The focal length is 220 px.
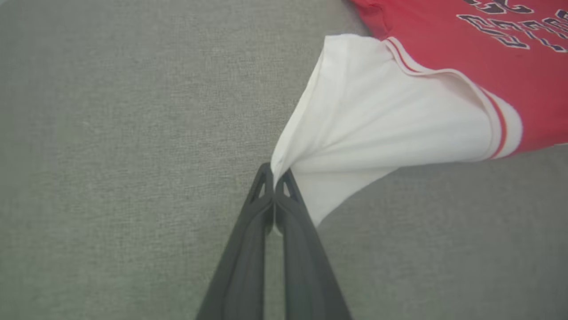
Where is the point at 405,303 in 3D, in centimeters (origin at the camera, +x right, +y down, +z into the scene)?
(8.3, 10.2, 14.4)

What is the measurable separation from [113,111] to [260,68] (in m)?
0.128

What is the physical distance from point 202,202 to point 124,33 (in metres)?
0.194

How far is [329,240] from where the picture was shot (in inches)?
5.90

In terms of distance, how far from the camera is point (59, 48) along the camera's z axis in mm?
207

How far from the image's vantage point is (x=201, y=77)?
0.189 m

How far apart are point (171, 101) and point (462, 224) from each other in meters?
0.248

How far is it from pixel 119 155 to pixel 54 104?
3.48 inches

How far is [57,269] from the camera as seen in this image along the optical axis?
13.8 centimetres

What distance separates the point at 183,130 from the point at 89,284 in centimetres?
12.1

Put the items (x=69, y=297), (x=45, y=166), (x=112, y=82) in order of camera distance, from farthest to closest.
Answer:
(x=112, y=82) → (x=45, y=166) → (x=69, y=297)

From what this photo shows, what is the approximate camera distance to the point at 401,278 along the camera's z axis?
0.483 ft

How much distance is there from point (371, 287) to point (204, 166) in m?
0.144

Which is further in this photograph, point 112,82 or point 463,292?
point 112,82

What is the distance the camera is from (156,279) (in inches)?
5.45

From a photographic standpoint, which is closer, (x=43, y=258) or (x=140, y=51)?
(x=43, y=258)

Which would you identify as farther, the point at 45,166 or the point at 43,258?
the point at 45,166

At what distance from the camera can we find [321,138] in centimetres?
12.9

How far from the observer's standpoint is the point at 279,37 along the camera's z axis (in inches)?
8.25

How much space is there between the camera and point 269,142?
0.553ft

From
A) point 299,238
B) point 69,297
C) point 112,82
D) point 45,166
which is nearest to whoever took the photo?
point 299,238

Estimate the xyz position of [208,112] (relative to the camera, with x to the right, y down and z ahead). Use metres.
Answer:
(-0.061, -0.033, 0.176)

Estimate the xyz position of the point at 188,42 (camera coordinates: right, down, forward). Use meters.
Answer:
(-0.090, -0.105, 0.205)
